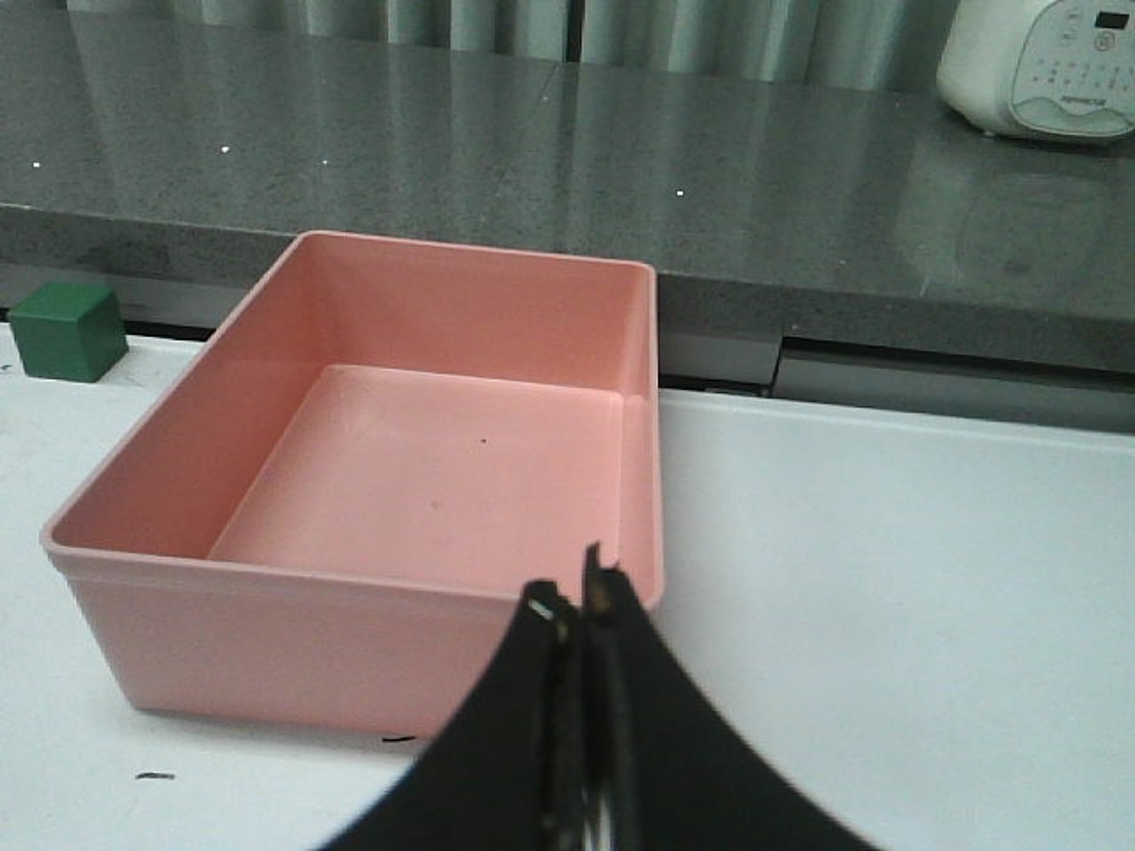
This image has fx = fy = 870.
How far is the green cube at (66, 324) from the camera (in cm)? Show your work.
Actual size: about 7.2 cm
Edge pixels: (53, 282), (85, 380)
Size in pixels = sqrt((85 - 53)^2 + (380 - 282)^2) = 103 px
Depth = focal length * actual size / size in pixels = 870 * 7.2 / 103 = 60.8 cm
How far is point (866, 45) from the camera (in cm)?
111.7
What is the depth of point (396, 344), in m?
0.622
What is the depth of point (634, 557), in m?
0.407
